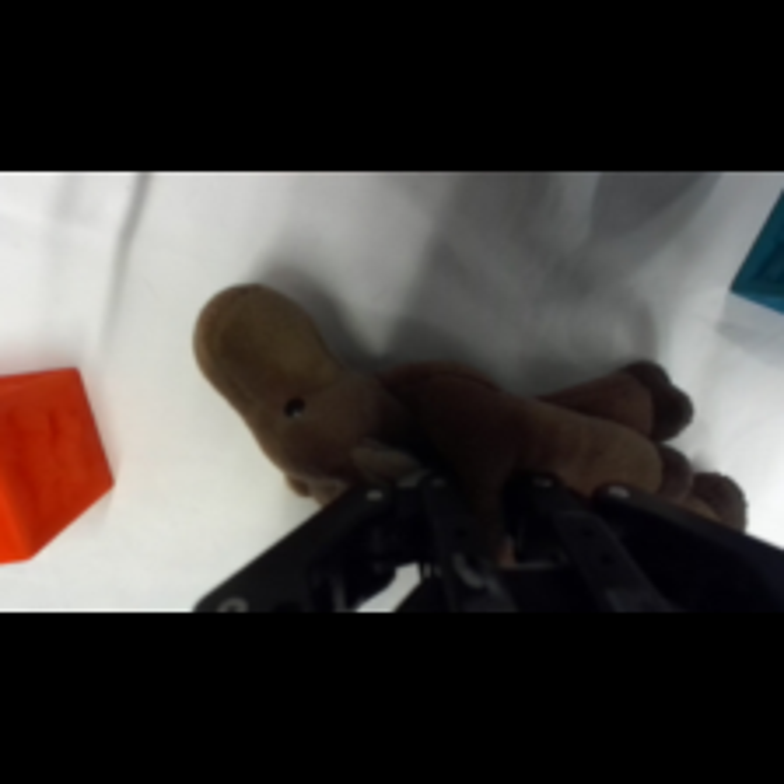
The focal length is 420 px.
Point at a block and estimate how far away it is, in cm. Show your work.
Pixel: (54, 460)
Endpoints: (55, 537), (56, 372)
Size in pixels = sqrt((56 - 55)**2 + (537 - 372)**2) = 165 px
Physical size ~ 6.4 cm
Depth = focal length * physical size / size in pixels = 420 * 6.4 / 165 = 16.3 cm
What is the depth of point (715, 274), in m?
0.178
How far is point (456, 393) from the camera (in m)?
0.135
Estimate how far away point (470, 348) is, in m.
0.183
